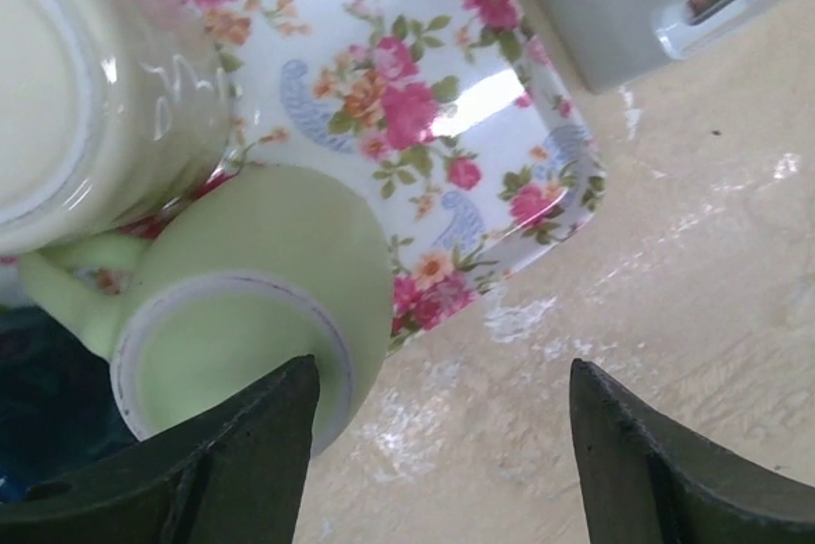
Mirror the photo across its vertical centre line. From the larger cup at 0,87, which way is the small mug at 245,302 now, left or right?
Left.
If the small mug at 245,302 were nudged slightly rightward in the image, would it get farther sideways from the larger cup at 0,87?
Yes.
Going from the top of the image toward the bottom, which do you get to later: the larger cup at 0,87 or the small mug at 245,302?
The small mug.
